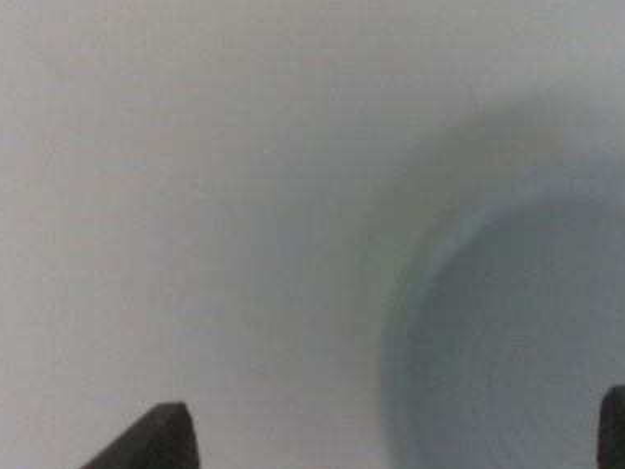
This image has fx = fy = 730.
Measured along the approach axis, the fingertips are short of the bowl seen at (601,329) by 19 centimetres.
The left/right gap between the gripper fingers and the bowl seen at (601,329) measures 9 centimetres to the right.
